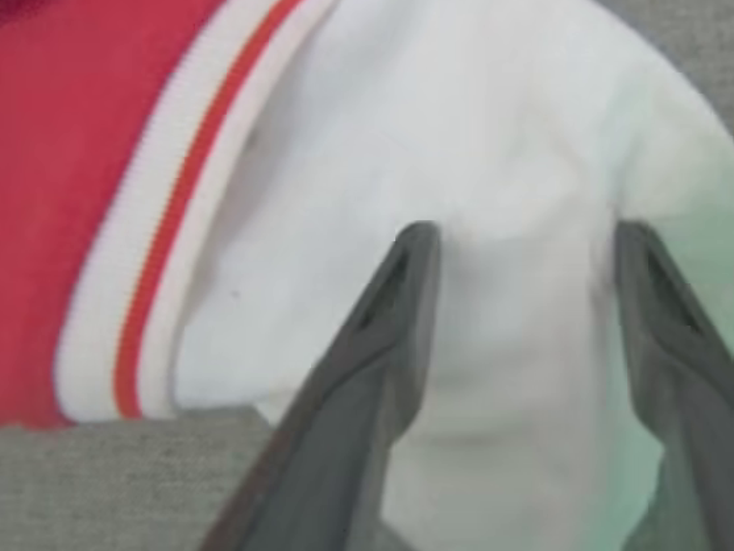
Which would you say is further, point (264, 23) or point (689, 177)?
point (264, 23)

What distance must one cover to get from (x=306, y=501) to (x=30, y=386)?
0.08m

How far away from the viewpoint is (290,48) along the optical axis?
0.372 ft

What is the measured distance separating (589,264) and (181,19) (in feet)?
0.28

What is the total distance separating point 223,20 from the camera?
118 millimetres

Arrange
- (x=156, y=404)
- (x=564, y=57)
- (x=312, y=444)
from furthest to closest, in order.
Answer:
1. (x=156, y=404)
2. (x=564, y=57)
3. (x=312, y=444)

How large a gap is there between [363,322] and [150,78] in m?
0.07

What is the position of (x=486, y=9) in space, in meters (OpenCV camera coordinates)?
(0.021, -0.047, 0.109)

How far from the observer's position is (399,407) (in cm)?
8.5

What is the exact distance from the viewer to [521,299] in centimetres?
10.5

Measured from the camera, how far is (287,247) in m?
0.12

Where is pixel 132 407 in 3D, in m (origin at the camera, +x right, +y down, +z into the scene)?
(-0.039, 0.022, 0.125)

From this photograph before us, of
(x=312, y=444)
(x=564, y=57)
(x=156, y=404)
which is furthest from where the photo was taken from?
(x=156, y=404)

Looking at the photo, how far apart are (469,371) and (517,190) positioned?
3.1 cm

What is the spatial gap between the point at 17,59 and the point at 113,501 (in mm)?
83

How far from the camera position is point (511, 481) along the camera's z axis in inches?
4.36

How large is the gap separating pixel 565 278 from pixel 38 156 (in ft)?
0.32

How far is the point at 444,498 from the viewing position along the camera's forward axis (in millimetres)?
115

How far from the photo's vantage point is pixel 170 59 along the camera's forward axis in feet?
0.40

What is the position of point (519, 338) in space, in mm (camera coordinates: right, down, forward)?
(25, 10, 106)

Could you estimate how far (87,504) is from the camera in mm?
135

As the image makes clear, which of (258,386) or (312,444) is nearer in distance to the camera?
(312,444)
